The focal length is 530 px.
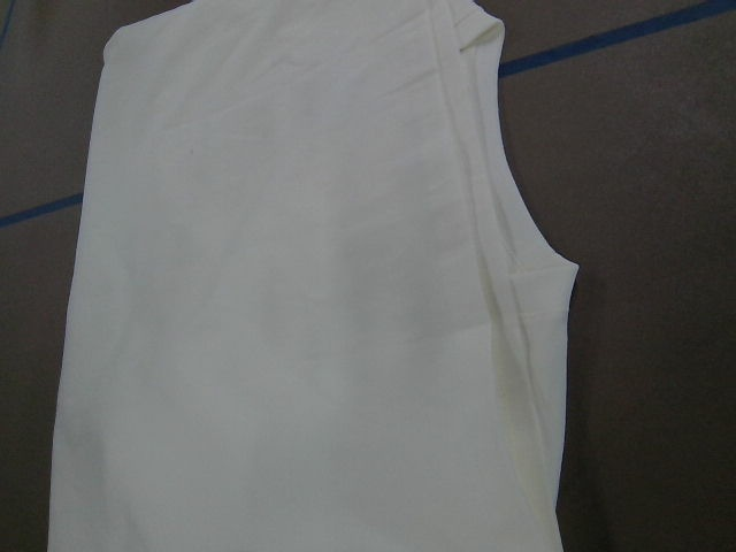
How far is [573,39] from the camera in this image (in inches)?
12.12

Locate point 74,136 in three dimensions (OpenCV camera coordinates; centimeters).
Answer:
(-27.0, -12.6, 48.5)

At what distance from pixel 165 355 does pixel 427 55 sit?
0.260m

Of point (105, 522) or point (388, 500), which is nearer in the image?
point (388, 500)

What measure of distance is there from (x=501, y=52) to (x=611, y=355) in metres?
0.194

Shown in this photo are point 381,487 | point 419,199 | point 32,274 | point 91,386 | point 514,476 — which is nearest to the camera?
point 514,476

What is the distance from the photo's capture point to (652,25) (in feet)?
0.954

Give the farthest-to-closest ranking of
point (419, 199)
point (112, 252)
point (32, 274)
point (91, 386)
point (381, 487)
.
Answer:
point (32, 274), point (112, 252), point (91, 386), point (419, 199), point (381, 487)

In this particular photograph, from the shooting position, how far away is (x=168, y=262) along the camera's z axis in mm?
376

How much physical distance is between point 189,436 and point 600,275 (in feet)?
0.812

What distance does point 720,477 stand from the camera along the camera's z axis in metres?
0.212

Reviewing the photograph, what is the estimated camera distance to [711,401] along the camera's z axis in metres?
0.222

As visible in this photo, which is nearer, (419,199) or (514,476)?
(514,476)

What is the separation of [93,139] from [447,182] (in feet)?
1.096

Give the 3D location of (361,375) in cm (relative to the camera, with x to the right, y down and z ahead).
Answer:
(-0.4, 5.5, 28.7)

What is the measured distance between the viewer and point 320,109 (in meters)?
0.367

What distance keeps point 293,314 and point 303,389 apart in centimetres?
4.6

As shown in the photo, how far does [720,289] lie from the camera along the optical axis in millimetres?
234

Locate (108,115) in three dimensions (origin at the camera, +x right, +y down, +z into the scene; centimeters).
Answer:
(-23.1, -14.1, 47.0)

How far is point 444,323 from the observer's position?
0.279 meters

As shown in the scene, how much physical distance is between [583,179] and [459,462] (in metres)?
0.157

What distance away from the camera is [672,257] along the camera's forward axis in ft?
0.811

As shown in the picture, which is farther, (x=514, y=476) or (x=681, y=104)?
(x=681, y=104)
